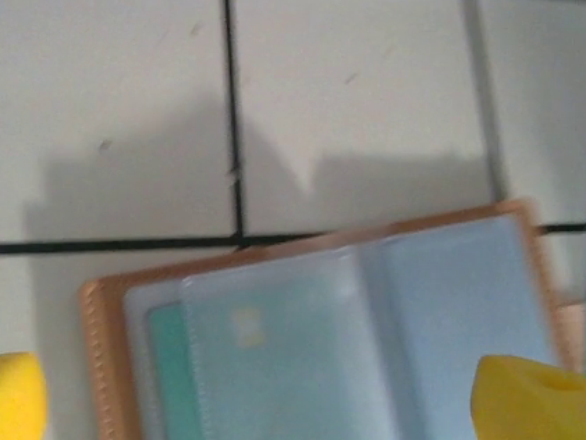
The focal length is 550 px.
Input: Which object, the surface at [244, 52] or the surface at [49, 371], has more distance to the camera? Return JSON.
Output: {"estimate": "surface at [244, 52]"}
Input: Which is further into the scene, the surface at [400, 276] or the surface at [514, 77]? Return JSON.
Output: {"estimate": "surface at [514, 77]"}
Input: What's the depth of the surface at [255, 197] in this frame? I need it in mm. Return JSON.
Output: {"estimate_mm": 179}
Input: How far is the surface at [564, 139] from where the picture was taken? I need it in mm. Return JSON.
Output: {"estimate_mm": 223}
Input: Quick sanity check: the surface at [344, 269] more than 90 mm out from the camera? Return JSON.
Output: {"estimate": true}
